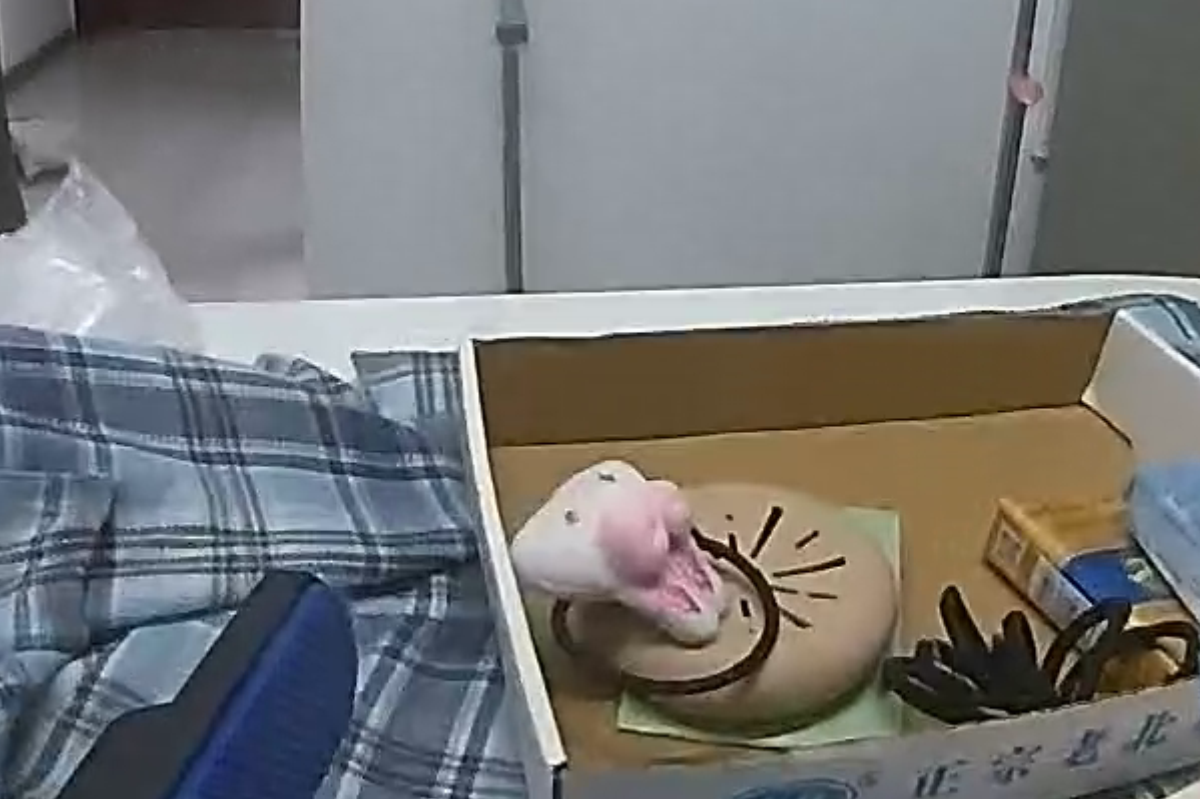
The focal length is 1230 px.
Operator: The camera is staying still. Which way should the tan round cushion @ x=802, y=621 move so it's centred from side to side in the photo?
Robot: left
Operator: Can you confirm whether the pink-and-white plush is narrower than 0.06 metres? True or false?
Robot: True
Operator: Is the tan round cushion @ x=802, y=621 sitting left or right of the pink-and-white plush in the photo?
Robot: right
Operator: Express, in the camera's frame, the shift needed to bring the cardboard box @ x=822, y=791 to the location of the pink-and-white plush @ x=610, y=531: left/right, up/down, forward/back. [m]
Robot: 0.048 to the left, 0.047 up and 0.039 forward
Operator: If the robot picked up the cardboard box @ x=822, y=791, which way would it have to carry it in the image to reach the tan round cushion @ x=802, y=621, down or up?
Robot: up
